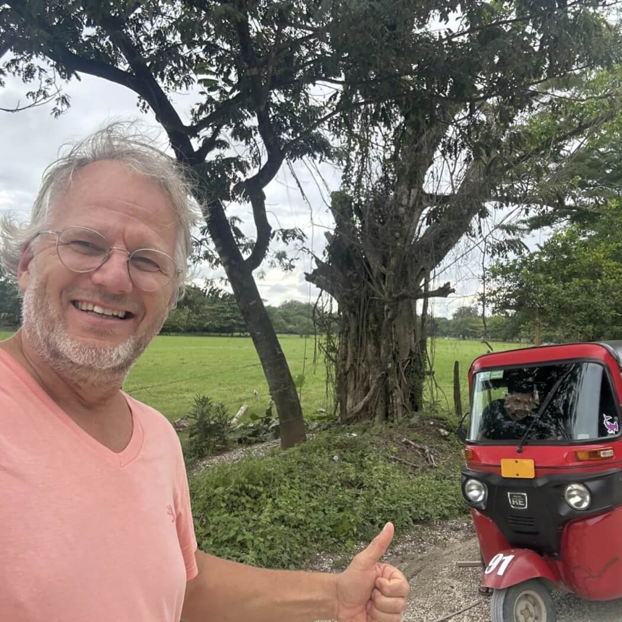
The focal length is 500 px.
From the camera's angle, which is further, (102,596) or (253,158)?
(253,158)

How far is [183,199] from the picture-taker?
1579 millimetres

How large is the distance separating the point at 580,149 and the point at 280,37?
5.15m

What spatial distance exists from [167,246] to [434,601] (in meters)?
3.63

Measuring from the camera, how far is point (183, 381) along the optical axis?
1955cm

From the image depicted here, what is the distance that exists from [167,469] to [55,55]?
6069 mm

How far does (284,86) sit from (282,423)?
4.51 metres

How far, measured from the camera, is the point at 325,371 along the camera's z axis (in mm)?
9969

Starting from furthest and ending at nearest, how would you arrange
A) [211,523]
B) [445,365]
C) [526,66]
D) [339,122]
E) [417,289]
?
[445,365]
[417,289]
[339,122]
[526,66]
[211,523]

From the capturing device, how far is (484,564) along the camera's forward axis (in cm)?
369

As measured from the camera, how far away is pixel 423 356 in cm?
945

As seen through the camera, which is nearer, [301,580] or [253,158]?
[301,580]

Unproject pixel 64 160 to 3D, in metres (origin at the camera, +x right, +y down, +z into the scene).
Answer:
(-0.72, -0.44, 1.46)

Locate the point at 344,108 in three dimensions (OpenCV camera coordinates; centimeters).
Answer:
(42, -254, 628)

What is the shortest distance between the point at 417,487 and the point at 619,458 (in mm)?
3230

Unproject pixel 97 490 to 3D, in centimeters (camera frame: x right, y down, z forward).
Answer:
(-49, 41, 114)

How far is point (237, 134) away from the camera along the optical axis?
265 inches

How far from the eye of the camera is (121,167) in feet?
4.81

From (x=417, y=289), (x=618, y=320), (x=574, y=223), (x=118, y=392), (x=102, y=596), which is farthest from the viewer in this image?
(x=574, y=223)

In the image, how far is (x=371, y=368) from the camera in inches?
358

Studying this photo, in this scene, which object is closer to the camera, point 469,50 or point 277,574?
point 277,574

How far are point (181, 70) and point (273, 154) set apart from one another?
167 centimetres

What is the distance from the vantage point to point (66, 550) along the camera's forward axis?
3.45 ft
